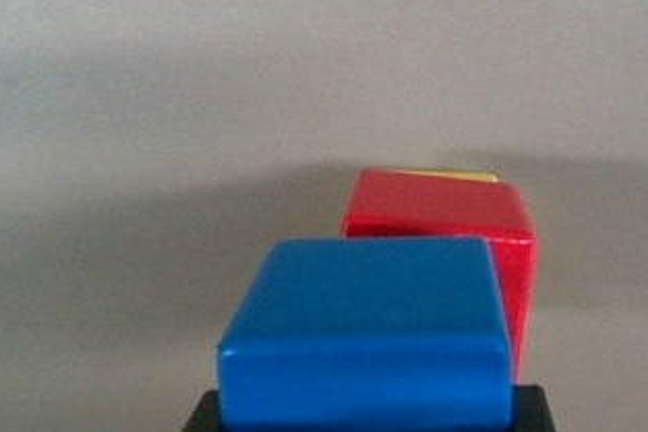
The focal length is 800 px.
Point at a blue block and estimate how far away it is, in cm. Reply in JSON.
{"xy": [363, 352], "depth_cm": 13.2}
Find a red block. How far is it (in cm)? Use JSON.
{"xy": [394, 203], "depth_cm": 21.5}
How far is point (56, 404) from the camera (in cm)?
31.6
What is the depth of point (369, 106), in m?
0.291
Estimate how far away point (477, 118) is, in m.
0.293
